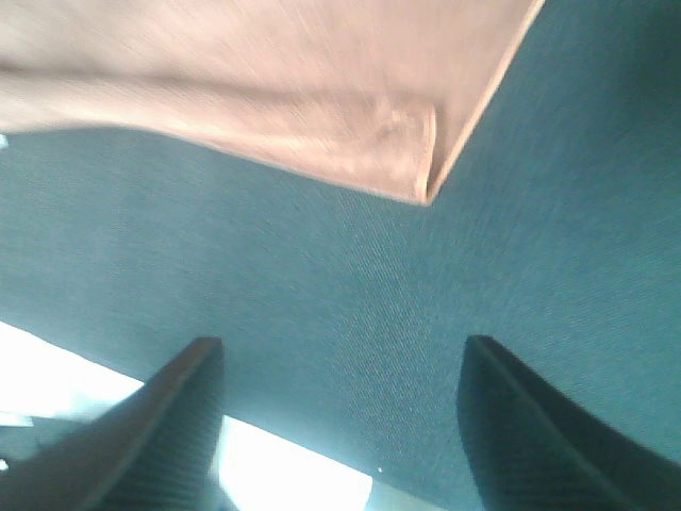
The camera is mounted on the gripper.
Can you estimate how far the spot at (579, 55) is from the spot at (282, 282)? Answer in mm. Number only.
208

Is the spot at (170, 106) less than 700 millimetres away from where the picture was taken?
yep

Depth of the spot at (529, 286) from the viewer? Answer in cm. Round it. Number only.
31

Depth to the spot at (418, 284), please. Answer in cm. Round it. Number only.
32

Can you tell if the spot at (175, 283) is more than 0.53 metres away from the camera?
nope

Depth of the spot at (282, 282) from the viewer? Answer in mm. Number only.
335

